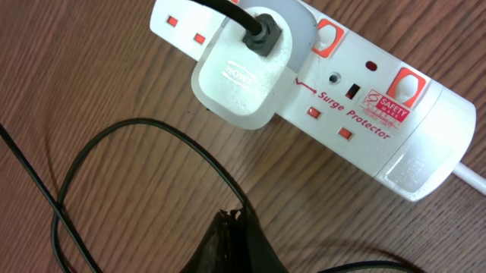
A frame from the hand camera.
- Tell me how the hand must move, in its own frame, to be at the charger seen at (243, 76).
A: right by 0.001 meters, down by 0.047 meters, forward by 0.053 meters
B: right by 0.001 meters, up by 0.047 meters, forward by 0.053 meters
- B: right by 0.001 meters, up by 0.047 meters, forward by 0.053 meters
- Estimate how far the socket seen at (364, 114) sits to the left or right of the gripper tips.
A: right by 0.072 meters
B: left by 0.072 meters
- A: right by 0.072 meters
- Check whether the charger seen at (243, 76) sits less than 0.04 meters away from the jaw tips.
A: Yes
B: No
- B: No
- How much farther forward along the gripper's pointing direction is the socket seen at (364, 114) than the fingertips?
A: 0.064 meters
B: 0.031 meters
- A: 0.064 meters
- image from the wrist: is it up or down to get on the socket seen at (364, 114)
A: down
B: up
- B: up
